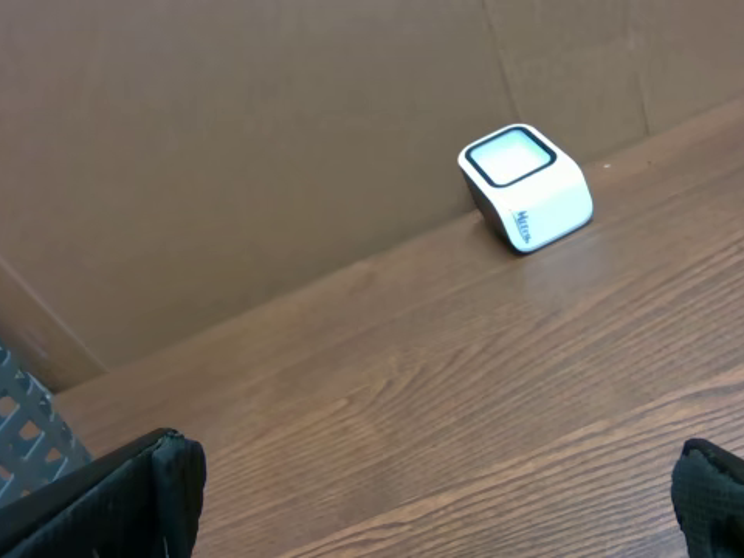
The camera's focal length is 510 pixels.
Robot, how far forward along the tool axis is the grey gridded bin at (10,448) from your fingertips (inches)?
5.4
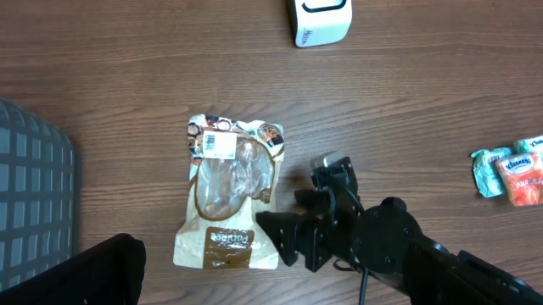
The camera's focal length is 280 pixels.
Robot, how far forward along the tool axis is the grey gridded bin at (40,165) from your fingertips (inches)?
8.1
